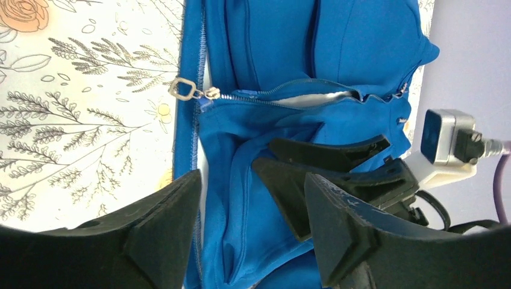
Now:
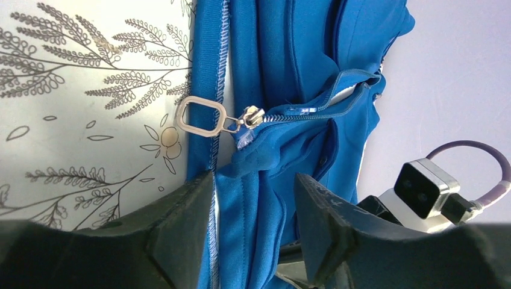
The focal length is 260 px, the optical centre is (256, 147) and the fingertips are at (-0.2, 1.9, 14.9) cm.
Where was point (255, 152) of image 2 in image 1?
[216, 116]
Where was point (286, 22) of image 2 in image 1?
[247, 44]
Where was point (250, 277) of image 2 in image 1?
[226, 230]
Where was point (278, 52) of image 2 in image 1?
[242, 63]
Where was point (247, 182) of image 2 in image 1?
[221, 141]
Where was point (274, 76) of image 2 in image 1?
[243, 79]
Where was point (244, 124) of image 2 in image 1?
[204, 95]
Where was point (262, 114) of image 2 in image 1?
[218, 91]
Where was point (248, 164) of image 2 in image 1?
[212, 124]
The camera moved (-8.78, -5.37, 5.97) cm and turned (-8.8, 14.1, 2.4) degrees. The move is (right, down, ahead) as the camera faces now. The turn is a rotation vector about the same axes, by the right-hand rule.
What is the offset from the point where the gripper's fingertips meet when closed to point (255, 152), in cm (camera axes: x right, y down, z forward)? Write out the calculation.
Match in image 1: (216, 116)
Lens distortion: small
With the camera's turn undone = (216, 116) rotated by (8.8, -14.1, -2.4) degrees = (142, 74)
Parallax in x = 142 - 255 = -113 px
Pixels from centre = 142 - 256 = -114 px
Depth = (focal length * move right - pixels from centre * move ahead) / parallax = (260 * (-8.78) - (-114) * 5.97) / (-113) = (-2282.8 - (-680.58)) / (-113) = -1602.22 / (-113) = 14.2 cm
Right of the camera = (x - centre x) * depth / focal length = (255 - 256) * 14.2 / 260 = -0.1 cm
Down from the camera = (y - centre y) * depth / focal length = (152 - 147) * 14.2 / 260 = 0.3 cm
From the fingertips = (right, down, depth) - fingertips = (-0.1, 0.3, 14.2) - (-0.2, 1.9, 14.9) = (0.1, -1.6, -0.7) cm
Between the fingers? maybe
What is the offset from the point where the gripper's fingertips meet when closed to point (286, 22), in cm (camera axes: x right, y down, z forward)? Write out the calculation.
Match in image 1: (247, 44)
Lens distortion: small
With the camera's turn undone = (247, 44) rotated by (8.8, -14.1, -2.4) degrees = (172, -10)
Parallax in x = 172 - 286 = -114 px
Pixels from centre = 172 - 256 = -84 px
Depth = (focal length * move right - pixels from centre * move ahead) / parallax = (260 * (-8.78) - (-84) * 5.97) / (-114) = (-2282.8 - (-501.48)) / (-114) = -1781.32 / (-114) = 15.6 cm
Right of the camera = (x - centre x) * depth / focal length = (286 - 256) * 15.6 / 260 = 1.8 cm
Down from the camera = (y - centre y) * depth / focal length = (22 - 147) * 15.6 / 260 = -7.5 cm
From the fingertips = (right, down, depth) - fingertips = (1.8, -7.5, 15.6) - (-0.2, 1.9, 14.9) = (2.0, -9.4, 0.7) cm
Between the fingers? no
